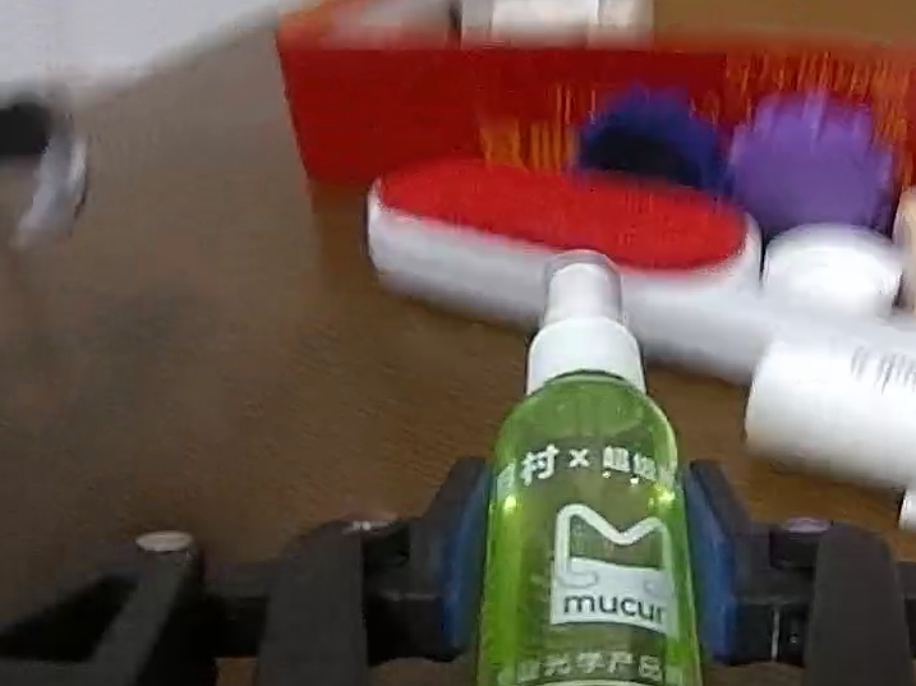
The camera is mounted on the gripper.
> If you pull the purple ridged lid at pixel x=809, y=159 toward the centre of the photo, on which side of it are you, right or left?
Left
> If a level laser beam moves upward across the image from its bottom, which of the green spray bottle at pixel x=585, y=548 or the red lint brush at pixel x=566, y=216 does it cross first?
The green spray bottle
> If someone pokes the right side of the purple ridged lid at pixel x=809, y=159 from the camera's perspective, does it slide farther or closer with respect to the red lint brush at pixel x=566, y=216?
Closer
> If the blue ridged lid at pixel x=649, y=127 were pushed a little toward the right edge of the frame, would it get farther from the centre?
Yes
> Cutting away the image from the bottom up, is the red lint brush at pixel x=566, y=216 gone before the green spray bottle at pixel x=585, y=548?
No
